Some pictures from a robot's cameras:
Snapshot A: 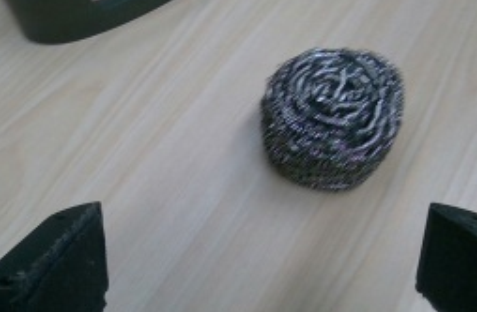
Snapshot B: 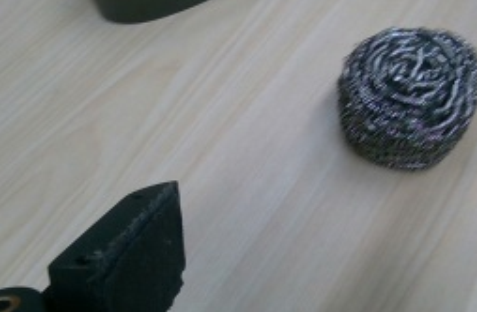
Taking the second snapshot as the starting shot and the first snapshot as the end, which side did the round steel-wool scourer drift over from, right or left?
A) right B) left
A
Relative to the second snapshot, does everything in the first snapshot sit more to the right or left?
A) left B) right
A
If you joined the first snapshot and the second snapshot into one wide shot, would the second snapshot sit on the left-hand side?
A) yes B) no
A
